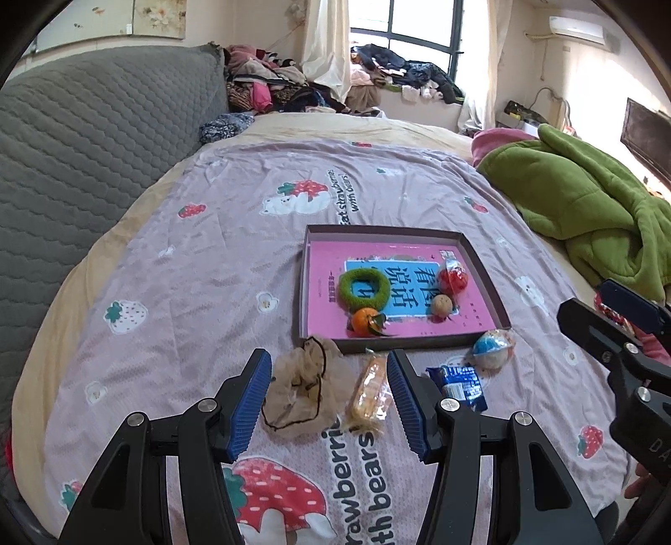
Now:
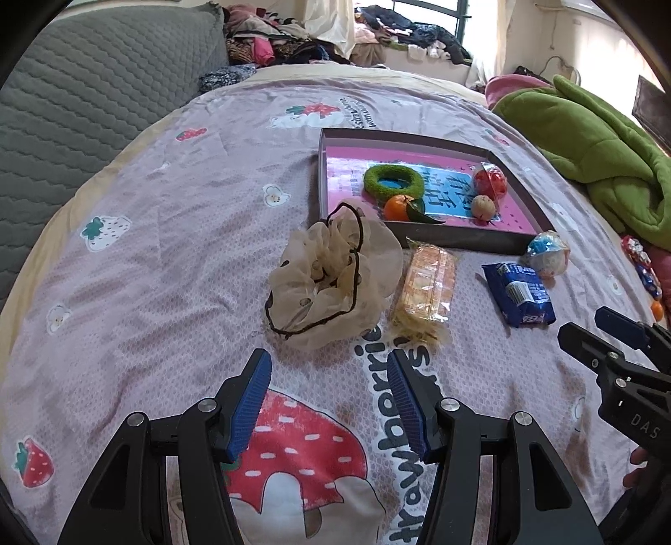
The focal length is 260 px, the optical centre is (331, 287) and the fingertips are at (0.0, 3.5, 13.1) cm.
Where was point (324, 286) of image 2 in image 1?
[300, 391]
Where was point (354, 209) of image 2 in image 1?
[320, 344]
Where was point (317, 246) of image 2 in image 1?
[295, 366]
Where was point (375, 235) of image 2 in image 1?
[334, 364]
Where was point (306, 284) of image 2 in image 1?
[288, 394]
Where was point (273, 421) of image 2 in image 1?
[267, 478]
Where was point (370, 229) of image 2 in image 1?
[331, 359]
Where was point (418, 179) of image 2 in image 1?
[385, 285]
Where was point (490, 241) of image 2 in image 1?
[439, 341]
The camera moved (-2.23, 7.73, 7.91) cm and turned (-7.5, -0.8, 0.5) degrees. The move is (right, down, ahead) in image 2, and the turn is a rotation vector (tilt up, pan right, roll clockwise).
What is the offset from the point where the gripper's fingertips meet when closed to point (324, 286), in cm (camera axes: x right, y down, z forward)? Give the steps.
Match in image 1: (300, 391)
Lens distortion: too large to triangulate
Depth by eye ≈ 18.5 cm
Right of the camera = (x − centre x) × depth ÷ focal length = (324 − 331) × 18.5 ÷ 260 = -0.5 cm
Down from the camera = (y − centre y) × depth ÷ focal length = (286 − 287) × 18.5 ÷ 260 = -0.1 cm
From the fingertips = (right, down, depth) − fingertips = (-0.5, -0.1, 18.5) − (0.0, 3.5, 13.1) = (-0.5, -3.6, 5.4) cm
Would the fingertips close on that exact spot? no
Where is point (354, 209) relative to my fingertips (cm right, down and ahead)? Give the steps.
Match in image 1: (320, 344)
Lens distortion: small
Without the rotation = (320, 344) rotated by (7.5, 0.8, -0.5) degrees = (324, 309)
Disparity in y = 309 − 209 = 100 px
Pixels from centre = 309 − 287 = 22 px
Depth = (focal length × move down − pixels from centre × move ahead) ÷ disparity = (260 × 7.73 − 22 × 7.91) ÷ 100 = (2009.8 − 174.02) ÷ 100 = 1835.78 ÷ 100 = 18.4 cm
Right of the camera ≈ 1.7 cm
Down from the camera ≈ -5.7 cm
From the fingertips = (right, down, depth) − fingertips = (1.7, -5.7, 18.4) − (0.0, 3.5, 13.1) = (1.7, -9.2, 5.3) cm
Would the fingertips close on that exact spot? no
